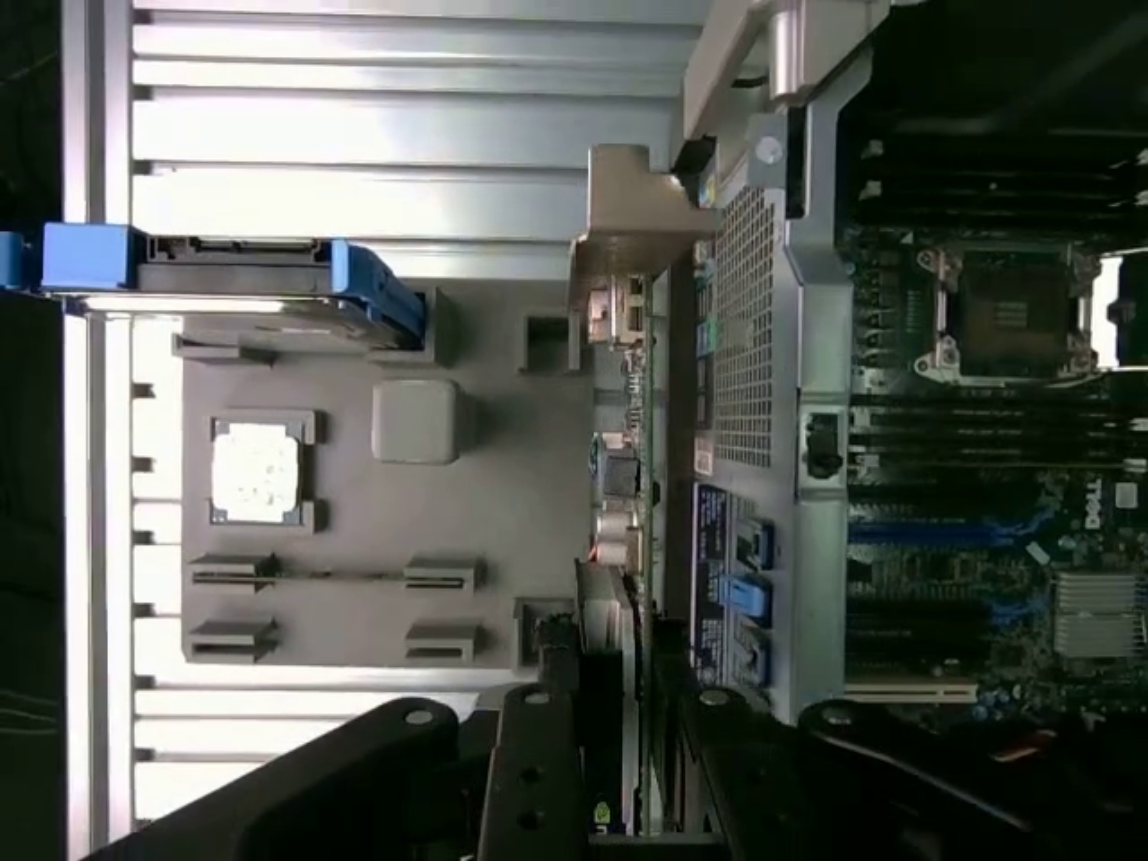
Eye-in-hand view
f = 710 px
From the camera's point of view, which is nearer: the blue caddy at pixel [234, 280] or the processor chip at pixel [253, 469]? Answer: the blue caddy
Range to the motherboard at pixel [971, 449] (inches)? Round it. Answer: approx. 14 in
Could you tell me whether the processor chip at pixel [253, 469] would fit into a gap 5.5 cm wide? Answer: yes
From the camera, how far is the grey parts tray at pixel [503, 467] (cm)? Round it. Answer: approx. 38 cm
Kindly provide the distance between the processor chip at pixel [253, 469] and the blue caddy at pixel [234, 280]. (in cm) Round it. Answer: approx. 16 cm
